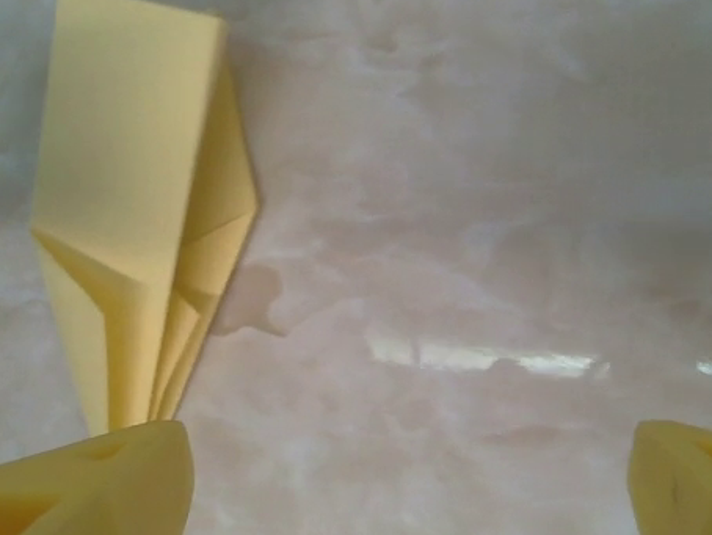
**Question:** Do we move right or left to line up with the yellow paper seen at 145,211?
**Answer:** left

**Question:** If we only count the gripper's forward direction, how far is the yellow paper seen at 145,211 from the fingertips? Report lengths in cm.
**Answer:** roughly 11.2cm

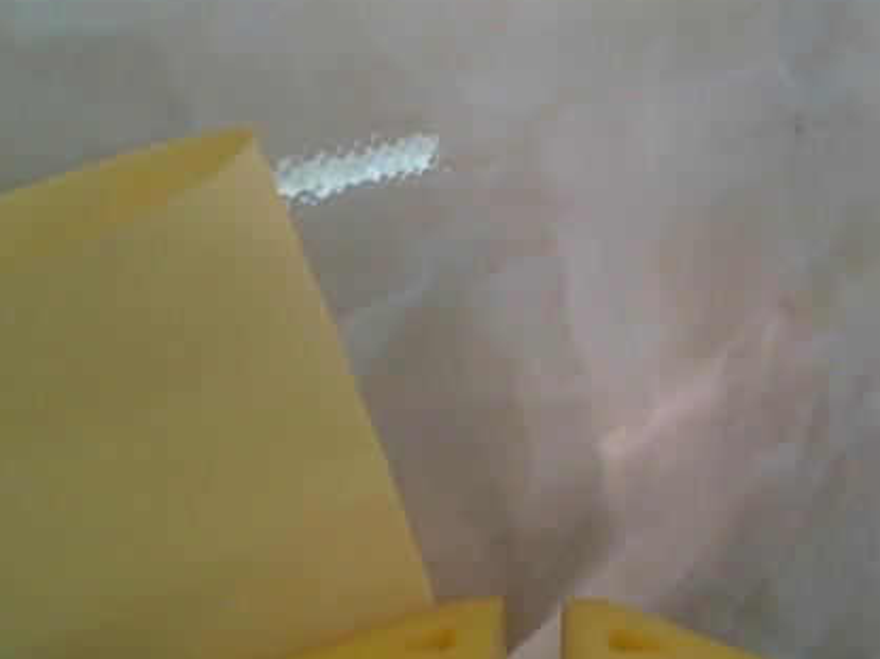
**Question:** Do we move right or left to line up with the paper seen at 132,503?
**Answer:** left

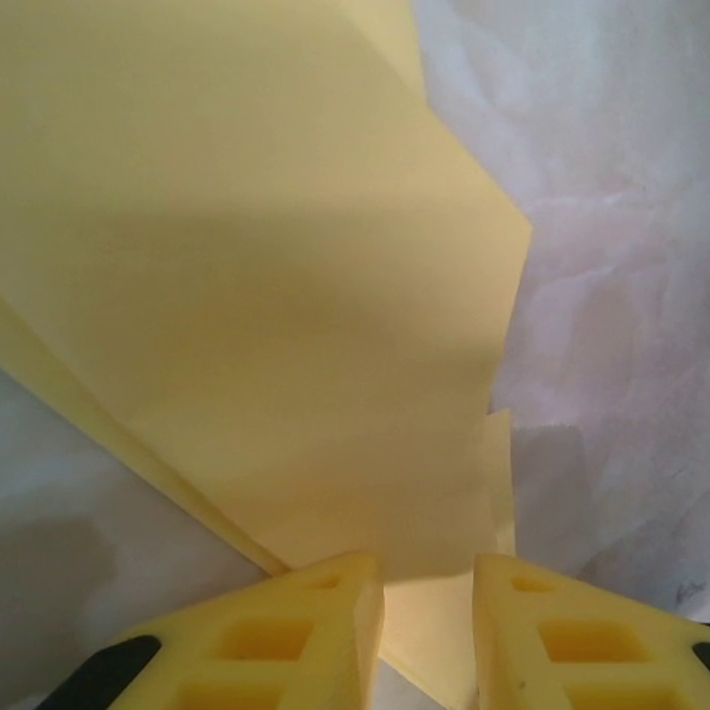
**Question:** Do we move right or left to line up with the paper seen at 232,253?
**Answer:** left

